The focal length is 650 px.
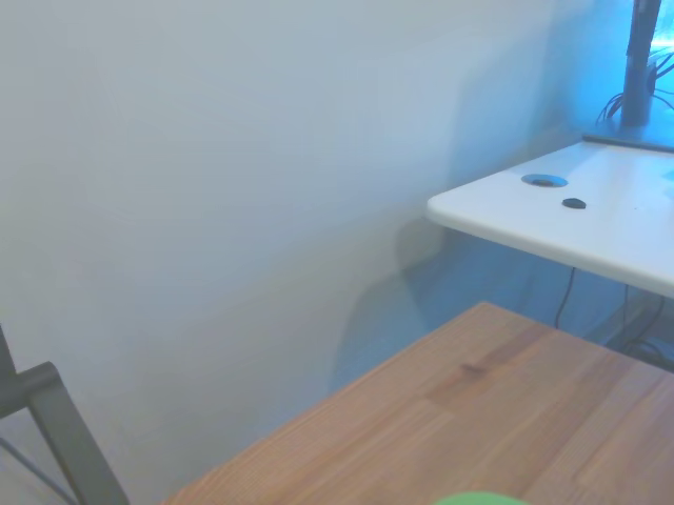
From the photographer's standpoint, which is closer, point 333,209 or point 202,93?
point 202,93

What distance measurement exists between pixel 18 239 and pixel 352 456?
32.8 cm

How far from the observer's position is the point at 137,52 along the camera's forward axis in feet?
1.83

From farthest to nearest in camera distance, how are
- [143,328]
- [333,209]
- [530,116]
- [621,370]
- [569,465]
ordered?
[530,116] > [333,209] > [143,328] > [621,370] > [569,465]

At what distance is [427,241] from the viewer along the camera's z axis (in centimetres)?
98.2

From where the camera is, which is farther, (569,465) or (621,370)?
(621,370)

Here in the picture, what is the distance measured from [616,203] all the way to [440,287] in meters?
0.30

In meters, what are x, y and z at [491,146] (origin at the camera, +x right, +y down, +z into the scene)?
(0.246, -0.173, 1.026)

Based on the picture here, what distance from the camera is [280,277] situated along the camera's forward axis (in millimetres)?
782

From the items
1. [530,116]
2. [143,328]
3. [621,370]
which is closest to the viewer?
[621,370]

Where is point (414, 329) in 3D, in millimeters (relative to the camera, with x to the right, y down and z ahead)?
(127, 120, 1041)

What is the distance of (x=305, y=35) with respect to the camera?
683 mm

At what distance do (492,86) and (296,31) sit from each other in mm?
404

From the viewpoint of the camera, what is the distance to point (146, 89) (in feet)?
1.89

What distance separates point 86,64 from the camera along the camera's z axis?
53.3 cm

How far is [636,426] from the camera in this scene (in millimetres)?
483

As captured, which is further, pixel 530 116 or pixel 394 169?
pixel 530 116

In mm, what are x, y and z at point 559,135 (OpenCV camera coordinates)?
(405, -219, 1178)

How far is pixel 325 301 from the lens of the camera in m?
0.86

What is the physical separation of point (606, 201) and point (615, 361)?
1.229ft

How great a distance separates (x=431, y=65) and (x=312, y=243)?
28.4 centimetres

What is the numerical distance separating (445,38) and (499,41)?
5.17 inches

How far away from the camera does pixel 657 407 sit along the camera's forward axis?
19.87 inches
